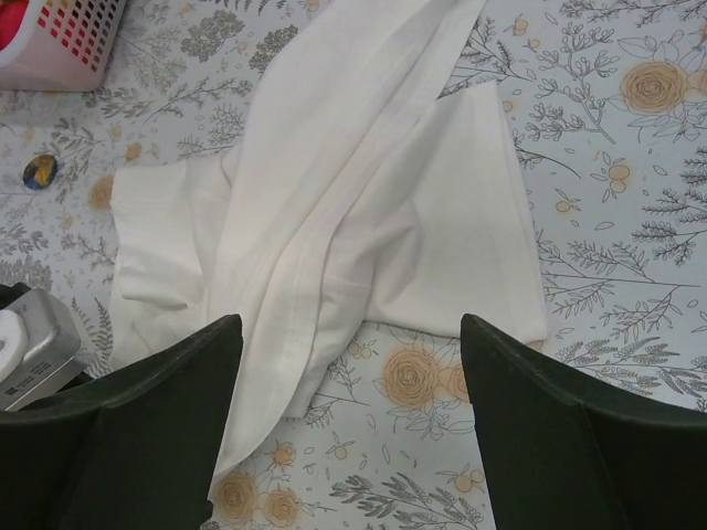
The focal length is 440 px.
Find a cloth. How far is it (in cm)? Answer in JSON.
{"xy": [343, 218], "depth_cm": 29.0}
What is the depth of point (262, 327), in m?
0.301
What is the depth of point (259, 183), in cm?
33.4
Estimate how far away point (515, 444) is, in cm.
9.8
